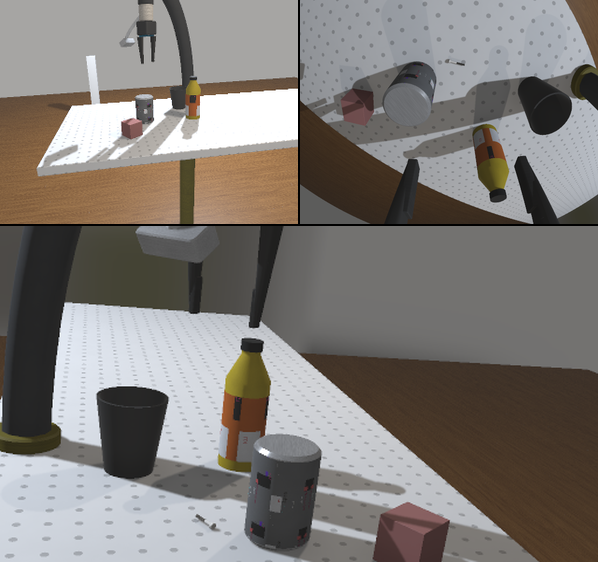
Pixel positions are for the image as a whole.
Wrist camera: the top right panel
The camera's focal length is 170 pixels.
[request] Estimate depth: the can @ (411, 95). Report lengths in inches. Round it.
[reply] 9 in
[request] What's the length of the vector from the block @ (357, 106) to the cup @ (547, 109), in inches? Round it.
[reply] 15 in
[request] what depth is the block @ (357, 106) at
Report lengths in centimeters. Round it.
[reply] 30 cm
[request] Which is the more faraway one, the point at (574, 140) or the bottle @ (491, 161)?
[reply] The point at (574, 140)
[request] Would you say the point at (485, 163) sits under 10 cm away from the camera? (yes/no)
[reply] No
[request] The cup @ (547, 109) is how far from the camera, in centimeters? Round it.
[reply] 31 cm
